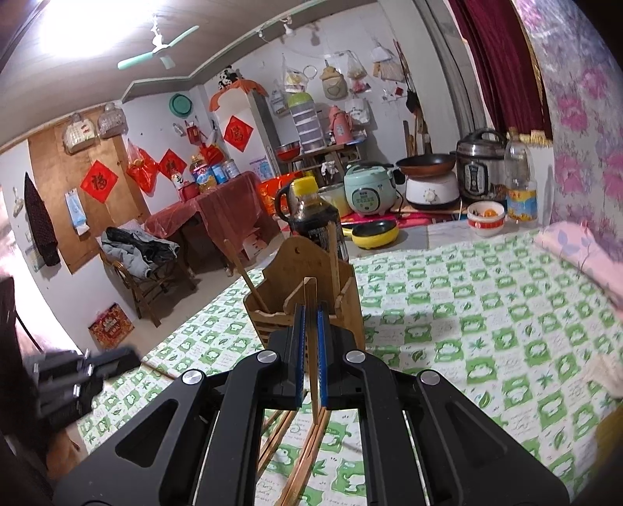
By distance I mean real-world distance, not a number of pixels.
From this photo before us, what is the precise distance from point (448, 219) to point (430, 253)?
1.121 feet

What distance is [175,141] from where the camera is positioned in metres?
2.380

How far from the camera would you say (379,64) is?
5.739 feet

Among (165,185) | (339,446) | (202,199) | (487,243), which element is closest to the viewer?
(339,446)

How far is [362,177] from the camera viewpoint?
0.932 meters

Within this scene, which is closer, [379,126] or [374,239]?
[374,239]

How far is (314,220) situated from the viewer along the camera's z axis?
0.319 metres

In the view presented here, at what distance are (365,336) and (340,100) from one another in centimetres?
240.3

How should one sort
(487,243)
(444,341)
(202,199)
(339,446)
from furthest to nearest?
(202,199) → (487,243) → (444,341) → (339,446)

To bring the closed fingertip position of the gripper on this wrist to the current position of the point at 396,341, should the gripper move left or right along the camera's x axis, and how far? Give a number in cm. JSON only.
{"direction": "right", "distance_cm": 13.2}

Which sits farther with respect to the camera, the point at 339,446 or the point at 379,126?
the point at 379,126

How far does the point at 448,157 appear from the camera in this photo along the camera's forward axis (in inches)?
31.38

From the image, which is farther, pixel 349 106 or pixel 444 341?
pixel 349 106

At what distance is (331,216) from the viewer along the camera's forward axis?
1.056 ft

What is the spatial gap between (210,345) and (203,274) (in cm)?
208.7

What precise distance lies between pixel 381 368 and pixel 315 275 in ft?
0.830

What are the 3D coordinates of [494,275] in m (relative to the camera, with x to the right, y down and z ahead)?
(0.374, 0.055, 0.385)

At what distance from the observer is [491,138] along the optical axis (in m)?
0.686

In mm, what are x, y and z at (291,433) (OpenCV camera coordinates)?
(-26, 231, 235)

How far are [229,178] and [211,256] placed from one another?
99.7 cm

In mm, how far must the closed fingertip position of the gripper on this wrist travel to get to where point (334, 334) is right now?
35

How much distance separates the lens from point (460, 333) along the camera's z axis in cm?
30.2

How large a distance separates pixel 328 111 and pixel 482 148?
191.5cm

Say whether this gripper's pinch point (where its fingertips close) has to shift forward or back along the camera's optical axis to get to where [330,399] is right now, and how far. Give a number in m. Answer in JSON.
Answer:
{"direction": "back", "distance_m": 0.065}

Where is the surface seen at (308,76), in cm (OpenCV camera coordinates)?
(-4.2, -184.2, 208.1)

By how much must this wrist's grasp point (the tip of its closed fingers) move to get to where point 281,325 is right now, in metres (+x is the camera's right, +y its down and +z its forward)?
(-0.042, 0.066, 0.181)

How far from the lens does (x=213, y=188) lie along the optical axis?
1.793 m
